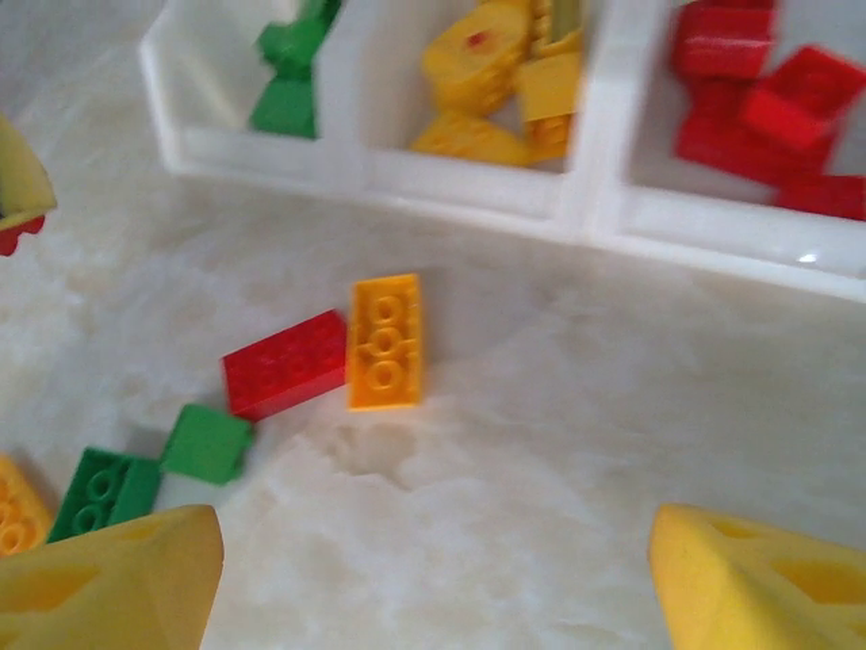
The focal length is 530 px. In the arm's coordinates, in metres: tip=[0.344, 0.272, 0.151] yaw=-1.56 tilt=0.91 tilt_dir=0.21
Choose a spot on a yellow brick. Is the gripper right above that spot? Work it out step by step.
Yellow brick: pixel (386, 351)
Spot straight below the gripper: (518, 556)
Offset right in the image ≈ -0.054 m
Offset up in the image ≈ 0.090 m
Image right, in the arm's axes = (cos(yaw), sin(yaw)) = (cos(-1.56), sin(-1.56)) = (0.011, -1.000)
Image up, in the arm's axes = (-sin(yaw), cos(yaw)) = (1.000, 0.011)
Move = offset right × image right + offset up × image up = -0.054 × (0.011, -1.000) + 0.090 × (1.000, 0.011) = (0.089, 0.055) m
Target = tip + move = (0.344, 0.272) + (0.089, 0.055) = (0.433, 0.327) m
Distance to move = √(0.089² + 0.055²) = 0.105 m
Lined up (within 0.02 m)? 0.105 ≥ 0.02, so no
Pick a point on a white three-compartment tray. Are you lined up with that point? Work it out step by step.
White three-compartment tray: pixel (620, 195)
Spot straight below the gripper: (518, 556)
Offset right in the image ≈ 0.055 m
Offset up in the image ≈ 0.132 m
Image right, in the arm's axes = (cos(yaw), sin(yaw)) = (cos(-1.56), sin(-1.56)) = (0.011, -1.000)
Image up, in the arm's axes = (-sin(yaw), cos(yaw)) = (1.000, 0.011)
Move = offset right × image right + offset up × image up = 0.055 × (0.011, -1.000) + 0.132 × (1.000, 0.011) = (0.133, -0.054) m
Target = tip + move = (0.344, 0.272) + (0.133, -0.054) = (0.477, 0.218) m
Distance to move = √(0.133² + (-0.054)²) = 0.144 m
Lined up (within 0.02 m)? 0.144 ≥ 0.02, so no
